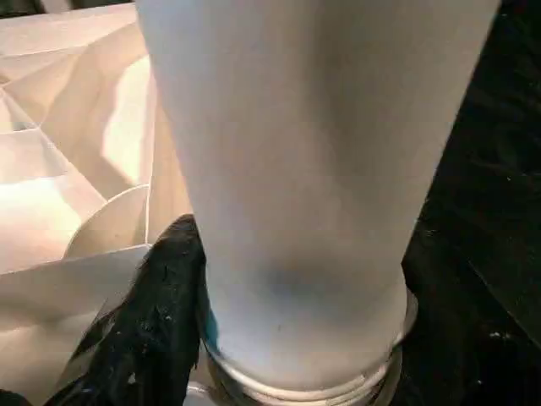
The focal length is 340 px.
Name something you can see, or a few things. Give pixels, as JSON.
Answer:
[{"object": "round socket", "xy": [393, 359]}]

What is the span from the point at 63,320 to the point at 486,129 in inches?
10.81

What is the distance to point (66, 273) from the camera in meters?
0.151

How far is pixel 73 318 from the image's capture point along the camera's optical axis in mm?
158

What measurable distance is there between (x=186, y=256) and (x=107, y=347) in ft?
0.081

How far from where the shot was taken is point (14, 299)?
6.05 inches

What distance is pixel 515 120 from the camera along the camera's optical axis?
0.230 m

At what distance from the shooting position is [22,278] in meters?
0.150

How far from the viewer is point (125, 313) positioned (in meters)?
0.068

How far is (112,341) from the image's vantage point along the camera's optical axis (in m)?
0.063

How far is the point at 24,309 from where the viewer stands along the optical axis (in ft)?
0.509

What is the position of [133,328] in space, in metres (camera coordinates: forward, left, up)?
(0.065, 0.026, -0.024)

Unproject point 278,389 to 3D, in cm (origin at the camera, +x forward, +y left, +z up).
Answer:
(7.5, -0.2, -4.2)

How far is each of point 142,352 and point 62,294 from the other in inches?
4.59

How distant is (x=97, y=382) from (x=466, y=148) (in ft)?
0.745
